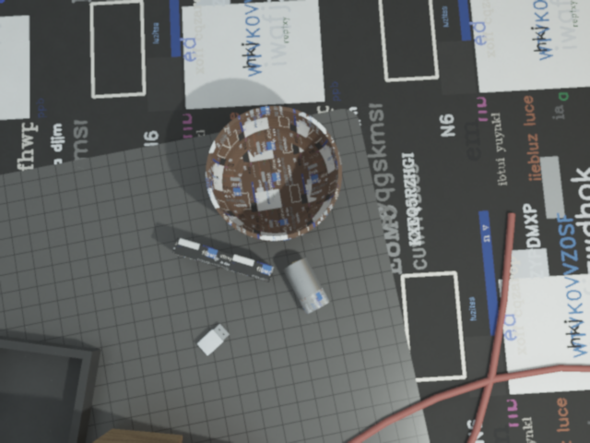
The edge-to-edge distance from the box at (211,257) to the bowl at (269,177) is 2cm.
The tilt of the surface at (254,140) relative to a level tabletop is 58 degrees.
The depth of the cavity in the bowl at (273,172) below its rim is 6cm.
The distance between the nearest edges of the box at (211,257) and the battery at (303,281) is 1cm.
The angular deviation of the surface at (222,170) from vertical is 23 degrees.
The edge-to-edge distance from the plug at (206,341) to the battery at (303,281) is 8cm.
